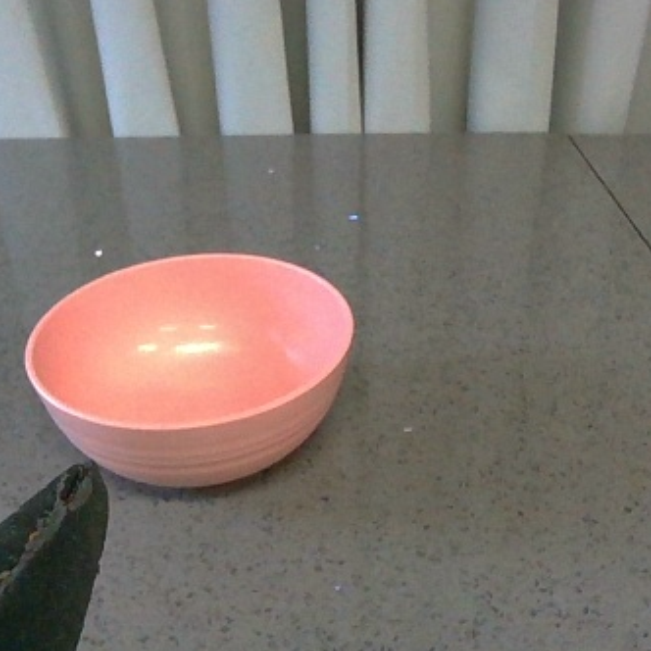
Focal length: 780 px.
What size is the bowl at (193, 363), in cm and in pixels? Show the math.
True size ≈ 12.8 cm
Edges: (26, 370), (346, 370)
Size in pixels = 346 − 26 = 320 px
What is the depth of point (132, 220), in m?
0.571
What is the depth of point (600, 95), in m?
0.718
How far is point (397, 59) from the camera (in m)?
0.687
